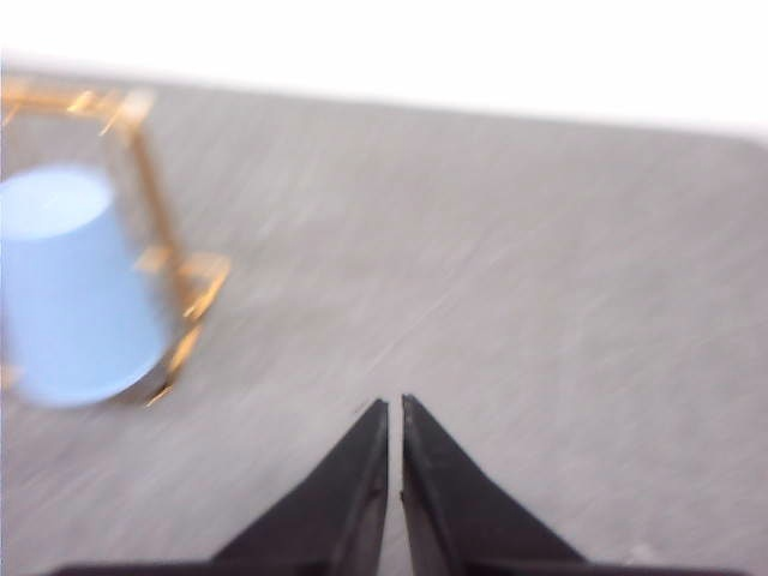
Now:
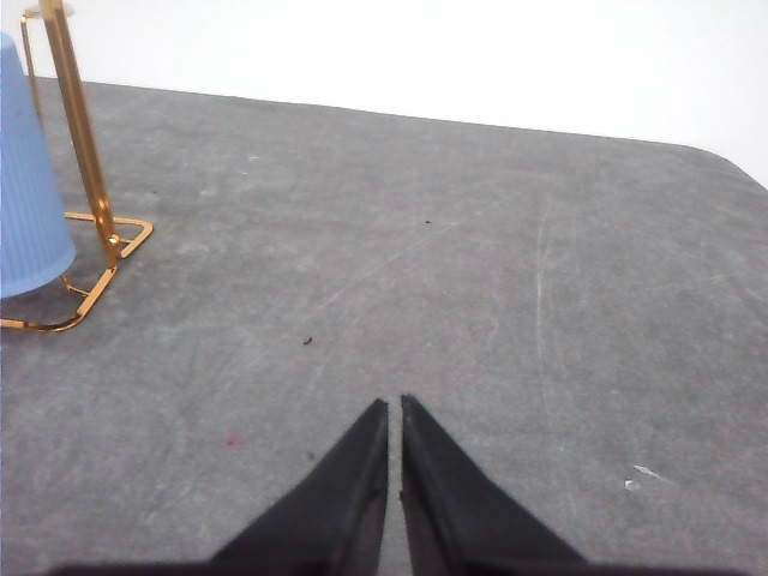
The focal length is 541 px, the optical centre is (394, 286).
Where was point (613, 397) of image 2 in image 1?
[625, 471]
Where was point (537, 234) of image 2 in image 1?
[575, 269]
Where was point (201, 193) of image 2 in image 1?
[260, 230]
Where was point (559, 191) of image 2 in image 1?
[604, 208]
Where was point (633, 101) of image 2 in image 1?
[694, 89]
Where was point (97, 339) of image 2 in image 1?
[186, 408]
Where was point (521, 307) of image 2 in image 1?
[550, 365]
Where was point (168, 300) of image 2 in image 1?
[239, 363]
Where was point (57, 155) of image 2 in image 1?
[130, 186]
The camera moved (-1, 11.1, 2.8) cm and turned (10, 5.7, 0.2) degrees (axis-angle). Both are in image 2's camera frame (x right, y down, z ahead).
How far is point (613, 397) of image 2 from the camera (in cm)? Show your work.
Match in image 1: (625, 471)
Lens distortion: small
Without the rotation = (625, 471) rotated by (-10, -5.7, -0.2) degrees = (580, 574)
Shift in y = 574 - 397 = 177 px
Pixels from centre = 574 - 286 = 288 px
Depth = (focal length * move down - pixels from centre * move ahead) / shift = (541 * 11.1 - 288 * 2.8) / 177 = (6005.1 - 806.4) / 177 = 5198.7 / 177 = 29.4 cm
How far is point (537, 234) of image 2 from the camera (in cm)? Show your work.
Match in image 1: (575, 269)
Lens distortion: small
Without the rotation = (575, 269) rotated by (-10, -5.7, -0.2) degrees = (518, 363)
Shift in y = 363 - 234 = 129 px
Pixels from centre = 363 - 286 = 77 px
Depth = (focal length * move down - pixels from centre * move ahead) / shift = (541 * 11.1 - 77 * 2.8) / 129 = (6005.1 - 215.6) / 129 = 5789.5 / 129 = 44.9 cm
